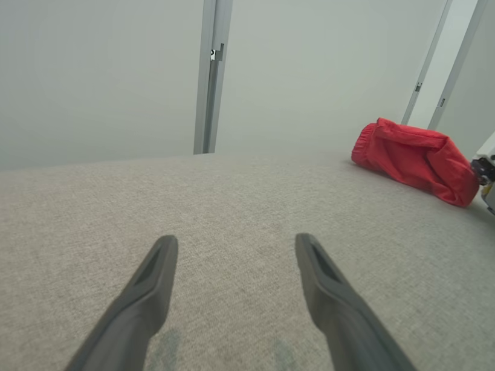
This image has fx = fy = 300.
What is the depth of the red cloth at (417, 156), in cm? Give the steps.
True size ≈ 14.5 cm
Opposite edges: (361, 133), (477, 182)
Size in the image = √((477 − 361)² + (182 − 133)²) = 126 px
Distance = focal length × true size ÷ size in the image = 300 × 14.5 ÷ 126 = 34.5 cm
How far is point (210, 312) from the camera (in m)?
0.138
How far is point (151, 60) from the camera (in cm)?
57.2
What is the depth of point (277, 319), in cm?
14.0
